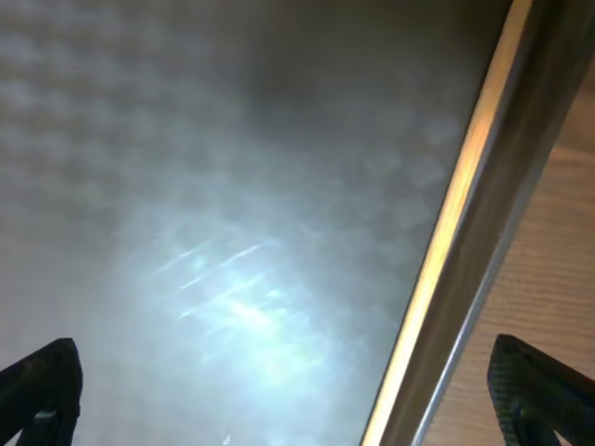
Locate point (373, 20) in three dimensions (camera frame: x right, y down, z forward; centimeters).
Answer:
(2.7, -7.2, 15.0)

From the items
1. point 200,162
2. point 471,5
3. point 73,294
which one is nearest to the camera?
point 471,5

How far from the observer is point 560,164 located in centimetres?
16.3

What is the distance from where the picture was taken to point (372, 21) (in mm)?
150

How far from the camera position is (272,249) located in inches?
7.10

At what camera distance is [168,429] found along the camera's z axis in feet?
0.707

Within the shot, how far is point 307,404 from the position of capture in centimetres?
20.4

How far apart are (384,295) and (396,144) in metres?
0.065

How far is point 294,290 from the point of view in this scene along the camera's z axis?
0.186m

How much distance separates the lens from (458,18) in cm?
14.8

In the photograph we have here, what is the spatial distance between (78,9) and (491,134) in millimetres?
161

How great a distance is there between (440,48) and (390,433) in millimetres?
174

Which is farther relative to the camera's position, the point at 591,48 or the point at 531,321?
the point at 531,321

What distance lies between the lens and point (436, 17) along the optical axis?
0.486 feet

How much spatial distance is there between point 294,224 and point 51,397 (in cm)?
10.8

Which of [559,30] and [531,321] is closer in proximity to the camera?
[559,30]

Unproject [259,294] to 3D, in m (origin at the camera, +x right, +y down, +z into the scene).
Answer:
(-0.017, 0.031, 0.187)

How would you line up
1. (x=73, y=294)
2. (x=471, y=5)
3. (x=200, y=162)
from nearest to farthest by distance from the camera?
(x=471, y=5), (x=200, y=162), (x=73, y=294)

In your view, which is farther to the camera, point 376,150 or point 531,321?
point 531,321

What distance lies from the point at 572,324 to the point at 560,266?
1.11 inches

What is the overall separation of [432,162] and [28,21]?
0.538 ft

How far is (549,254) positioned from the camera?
0.174 metres

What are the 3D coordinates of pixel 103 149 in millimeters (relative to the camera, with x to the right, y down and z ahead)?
(-80, -30, 171)
